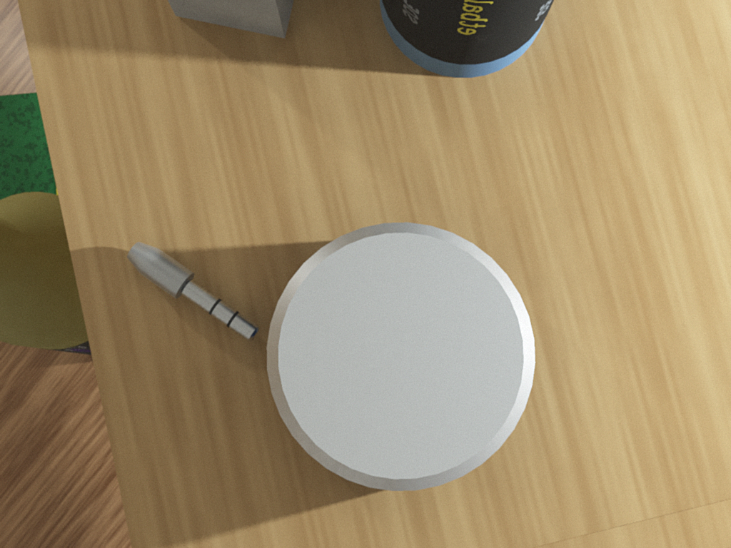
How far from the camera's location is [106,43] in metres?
0.360

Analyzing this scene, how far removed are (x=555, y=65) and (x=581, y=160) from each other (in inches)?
1.42

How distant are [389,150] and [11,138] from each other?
0.389 meters

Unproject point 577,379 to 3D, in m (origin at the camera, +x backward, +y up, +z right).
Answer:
(-0.346, -0.037, 0.074)

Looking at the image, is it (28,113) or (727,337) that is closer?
(727,337)

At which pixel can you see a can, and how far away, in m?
(400,356), 0.312 m

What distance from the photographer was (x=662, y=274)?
0.350 m

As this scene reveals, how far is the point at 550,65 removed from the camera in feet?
1.177

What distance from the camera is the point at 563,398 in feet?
1.132

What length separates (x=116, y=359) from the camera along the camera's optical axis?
0.347 metres

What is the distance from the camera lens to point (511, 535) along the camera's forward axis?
1.114 ft

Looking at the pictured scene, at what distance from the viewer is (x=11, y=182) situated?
65.4 centimetres

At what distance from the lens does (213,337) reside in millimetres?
348

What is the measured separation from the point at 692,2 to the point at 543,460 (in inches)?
6.81

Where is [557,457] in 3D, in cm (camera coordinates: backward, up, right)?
(-34.3, -6.3, 6.6)

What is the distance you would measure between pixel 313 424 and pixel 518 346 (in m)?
0.068

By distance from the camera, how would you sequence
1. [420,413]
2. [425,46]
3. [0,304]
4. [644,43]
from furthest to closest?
[0,304], [644,43], [425,46], [420,413]

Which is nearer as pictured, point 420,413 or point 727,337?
point 420,413
